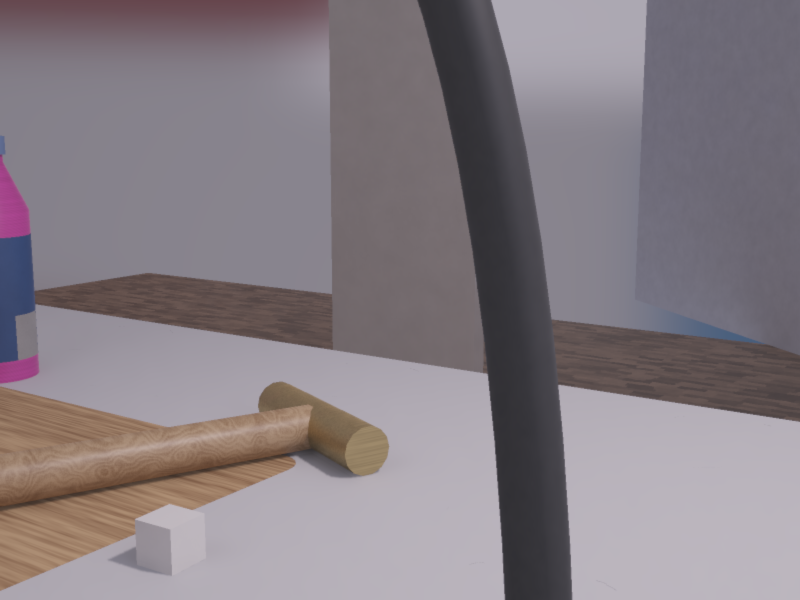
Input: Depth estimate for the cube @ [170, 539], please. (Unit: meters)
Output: I'd estimate 0.412 meters.
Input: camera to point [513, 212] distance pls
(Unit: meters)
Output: Maybe 0.189 meters.
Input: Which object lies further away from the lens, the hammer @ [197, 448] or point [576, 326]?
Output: Point [576, 326] sits farther back.
